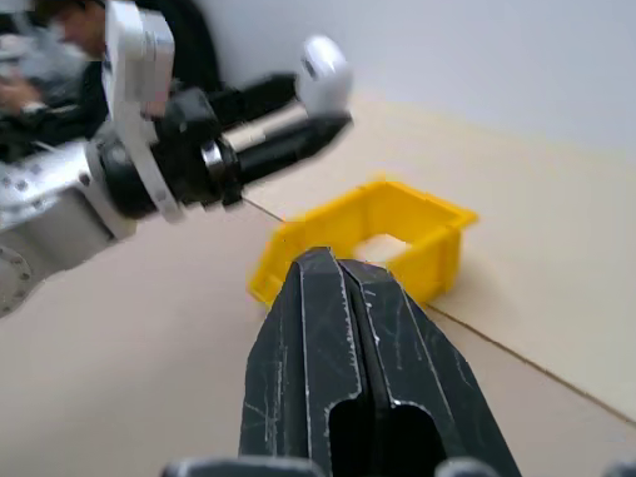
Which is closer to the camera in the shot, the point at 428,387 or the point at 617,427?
the point at 428,387

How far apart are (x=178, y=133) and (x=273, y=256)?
7.18 inches

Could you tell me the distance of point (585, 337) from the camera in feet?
1.317

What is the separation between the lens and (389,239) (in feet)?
1.631

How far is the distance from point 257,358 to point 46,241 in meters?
0.246

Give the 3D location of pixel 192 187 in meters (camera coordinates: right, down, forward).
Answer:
(-0.071, -0.029, 0.279)

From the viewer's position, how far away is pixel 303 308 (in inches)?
2.75

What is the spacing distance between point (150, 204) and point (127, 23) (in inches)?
4.05

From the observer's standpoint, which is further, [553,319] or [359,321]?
[553,319]

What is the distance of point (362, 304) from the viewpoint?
0.074m

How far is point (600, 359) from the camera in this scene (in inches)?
15.03

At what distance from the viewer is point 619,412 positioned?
0.342 m

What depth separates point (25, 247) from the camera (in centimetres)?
26.4

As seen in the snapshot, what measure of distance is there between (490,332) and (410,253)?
0.346ft

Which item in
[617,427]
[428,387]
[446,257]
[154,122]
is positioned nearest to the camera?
[428,387]

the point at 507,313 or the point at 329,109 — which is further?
the point at 507,313

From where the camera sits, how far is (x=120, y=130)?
0.254 meters

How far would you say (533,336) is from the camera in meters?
0.407

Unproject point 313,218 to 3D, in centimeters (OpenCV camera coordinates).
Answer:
(-0.4, -1.8, 44.3)

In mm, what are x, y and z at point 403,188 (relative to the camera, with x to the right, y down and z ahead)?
(81, -47, 472)

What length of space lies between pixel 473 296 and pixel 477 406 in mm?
408

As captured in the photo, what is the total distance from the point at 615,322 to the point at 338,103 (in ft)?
0.987

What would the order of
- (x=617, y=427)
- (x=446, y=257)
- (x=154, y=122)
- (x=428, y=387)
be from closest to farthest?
(x=428, y=387) → (x=154, y=122) → (x=617, y=427) → (x=446, y=257)
